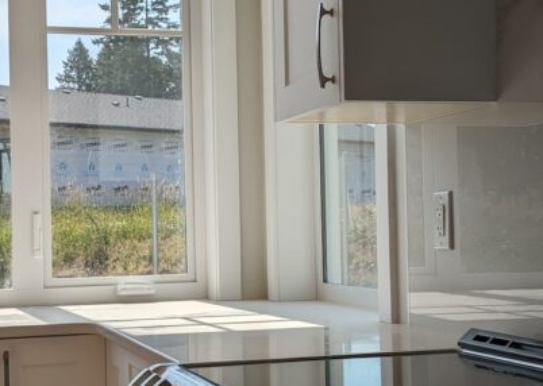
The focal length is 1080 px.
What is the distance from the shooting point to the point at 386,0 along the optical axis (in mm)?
2022

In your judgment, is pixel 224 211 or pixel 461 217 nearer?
pixel 461 217

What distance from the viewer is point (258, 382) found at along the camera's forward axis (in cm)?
170

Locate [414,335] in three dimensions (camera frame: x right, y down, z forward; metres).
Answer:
(0.31, 0.31, 2.37)

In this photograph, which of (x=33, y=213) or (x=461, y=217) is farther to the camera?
(x=33, y=213)

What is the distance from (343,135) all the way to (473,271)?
126cm

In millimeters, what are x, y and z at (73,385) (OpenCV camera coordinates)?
(-530, 516, 2914)

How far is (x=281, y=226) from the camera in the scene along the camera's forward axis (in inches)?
142

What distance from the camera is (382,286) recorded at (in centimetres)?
272

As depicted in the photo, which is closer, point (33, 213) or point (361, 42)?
point (361, 42)

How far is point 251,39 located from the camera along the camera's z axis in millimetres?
3755

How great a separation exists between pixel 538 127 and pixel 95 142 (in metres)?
2.09

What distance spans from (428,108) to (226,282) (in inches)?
63.3

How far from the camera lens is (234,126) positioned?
3.71 m

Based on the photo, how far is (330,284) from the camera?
3519 millimetres

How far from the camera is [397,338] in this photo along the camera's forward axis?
7.59 ft

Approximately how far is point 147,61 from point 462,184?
1804mm

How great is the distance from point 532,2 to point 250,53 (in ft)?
6.15

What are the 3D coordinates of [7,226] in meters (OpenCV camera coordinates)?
(-0.88, 0.11, 3.62)

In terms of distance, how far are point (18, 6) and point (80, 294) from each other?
994 mm

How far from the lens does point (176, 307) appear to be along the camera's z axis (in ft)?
11.1
